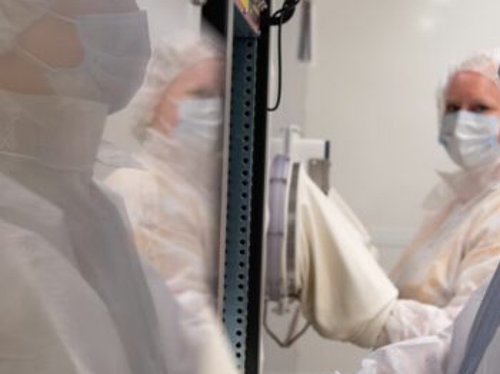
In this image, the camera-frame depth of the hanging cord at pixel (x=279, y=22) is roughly 166 cm.
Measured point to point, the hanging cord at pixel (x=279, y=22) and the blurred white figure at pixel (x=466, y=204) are 83 cm apart.
